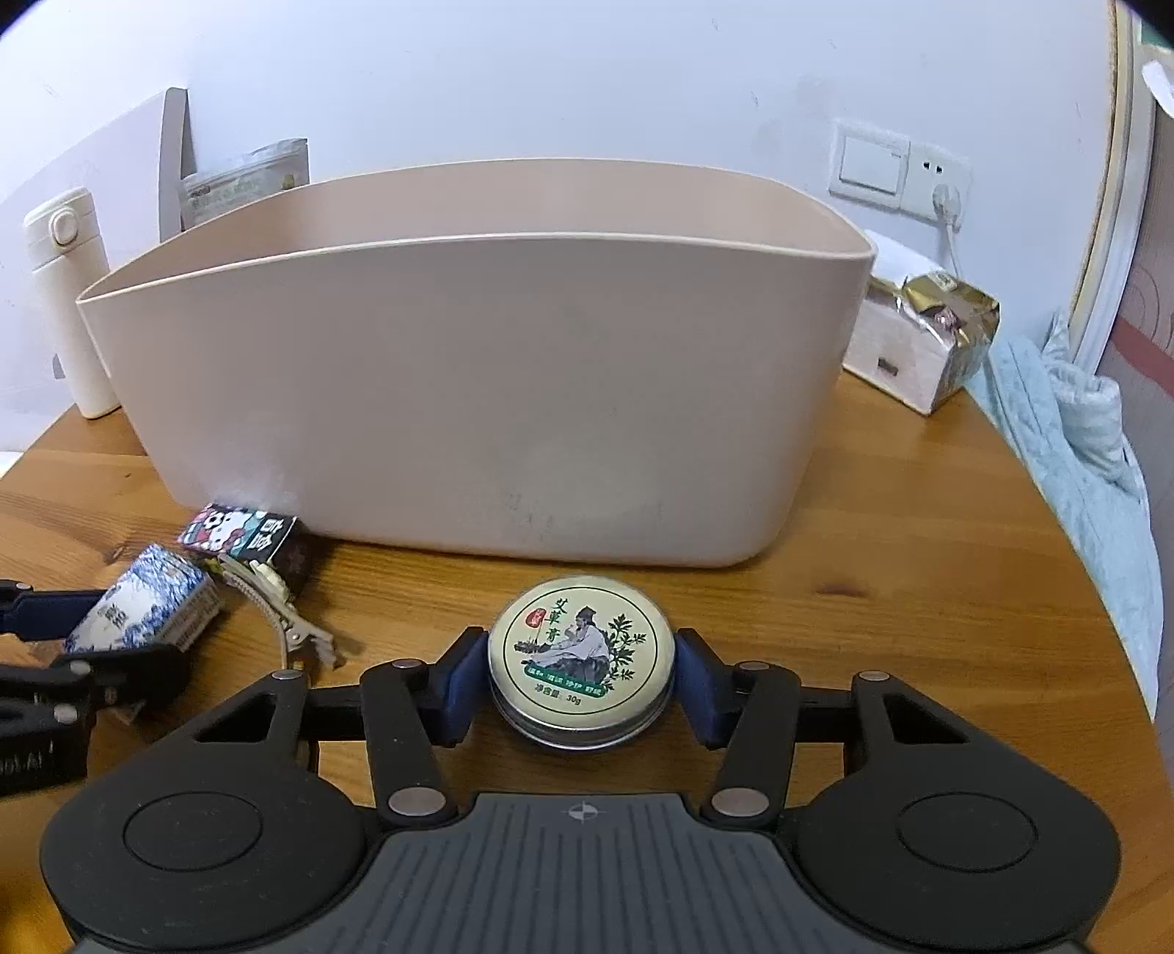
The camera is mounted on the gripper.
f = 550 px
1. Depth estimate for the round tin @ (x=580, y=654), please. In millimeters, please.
127 millimeters
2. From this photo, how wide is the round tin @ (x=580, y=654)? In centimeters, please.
4.4 centimeters
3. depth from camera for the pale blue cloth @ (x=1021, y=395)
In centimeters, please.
36.4 centimeters
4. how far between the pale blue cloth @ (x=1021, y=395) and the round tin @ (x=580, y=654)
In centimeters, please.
47.8 centimeters
